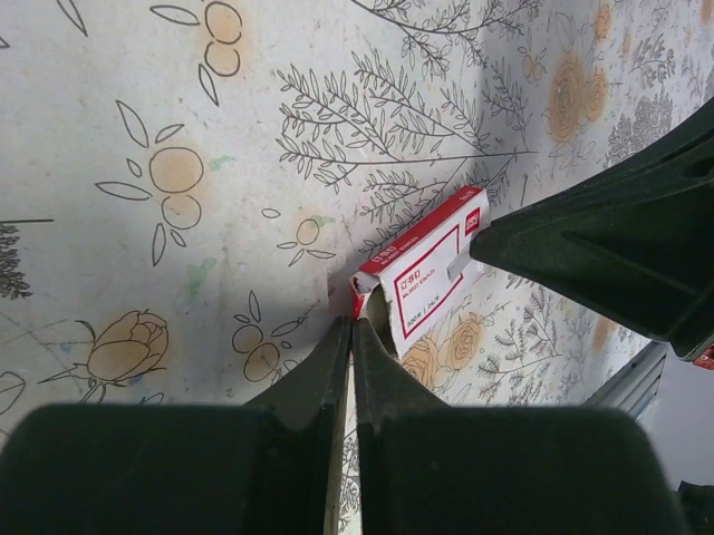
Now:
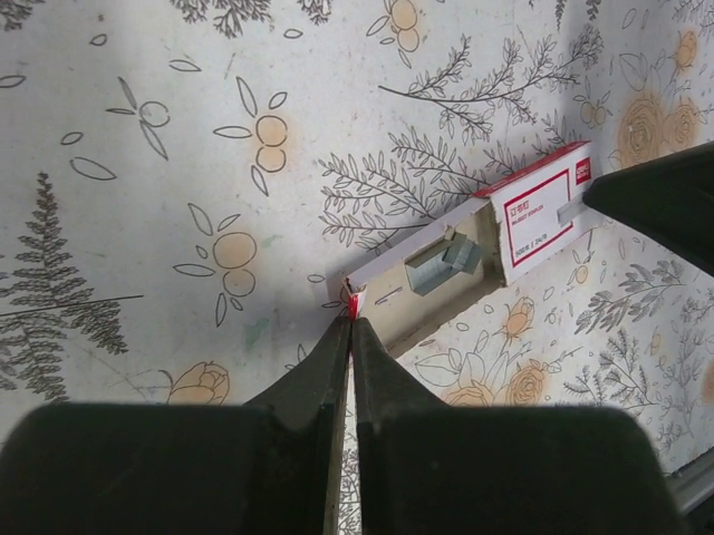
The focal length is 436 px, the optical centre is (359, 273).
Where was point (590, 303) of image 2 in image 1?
hidden
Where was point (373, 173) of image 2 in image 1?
[334, 96]
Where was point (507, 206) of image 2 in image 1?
moved
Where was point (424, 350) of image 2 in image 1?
hidden
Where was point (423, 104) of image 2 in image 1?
[387, 25]
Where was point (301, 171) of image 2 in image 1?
[258, 80]
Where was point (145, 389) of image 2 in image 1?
[57, 346]
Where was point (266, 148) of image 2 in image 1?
[216, 44]
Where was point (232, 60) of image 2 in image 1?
out of view
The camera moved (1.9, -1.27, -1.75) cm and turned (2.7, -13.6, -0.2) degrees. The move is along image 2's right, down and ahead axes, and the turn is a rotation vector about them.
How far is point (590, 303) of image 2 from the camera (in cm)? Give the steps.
In image 1: hidden, so can't triangulate
Depth by eye ≈ 22.5 cm
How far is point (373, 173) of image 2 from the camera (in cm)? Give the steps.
In image 1: (334, 96)
Lens distortion: small
Without the rotation = (334, 96) rotated by (-2.7, 13.6, 0.2) degrees = (438, 117)
Shift in x = 438 − 373 = 65 px
Pixels from centre = 438 − 359 = 79 px
Depth = (focal length × move right − pixels from centre × move ahead) / shift = (436 × 1.9 − 79 × (-1.75)) / 65 = (828.4 − (-138.25)) / 65 = 966.65 / 65 = 14.9 cm
